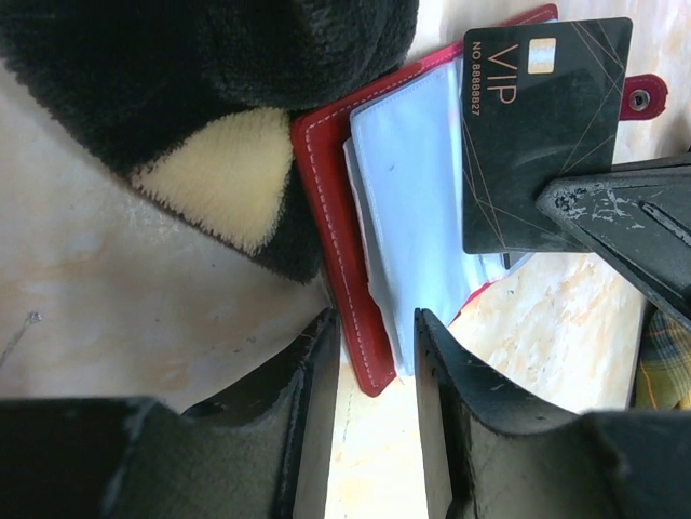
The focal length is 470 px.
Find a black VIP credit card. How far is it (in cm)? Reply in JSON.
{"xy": [543, 70], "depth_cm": 16.0}
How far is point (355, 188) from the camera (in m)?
0.132
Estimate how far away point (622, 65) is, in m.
0.155
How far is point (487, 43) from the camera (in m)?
0.161
